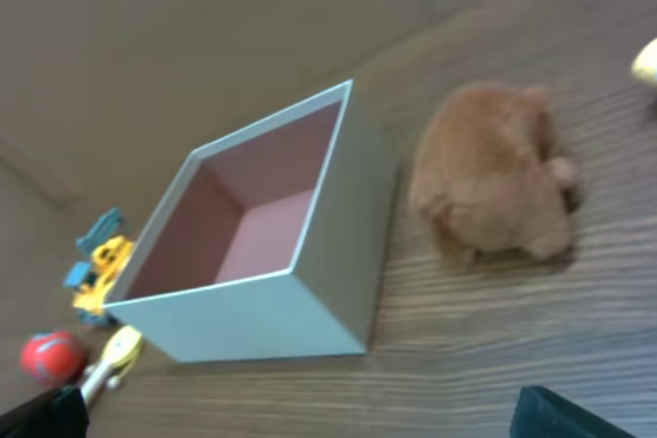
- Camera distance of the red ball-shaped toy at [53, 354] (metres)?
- Approx. 0.465 m.
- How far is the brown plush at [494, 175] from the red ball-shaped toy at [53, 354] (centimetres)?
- Approx. 44.8 cm.
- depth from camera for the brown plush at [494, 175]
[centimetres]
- Approx. 24.3 cm.
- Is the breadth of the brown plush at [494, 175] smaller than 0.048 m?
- No.
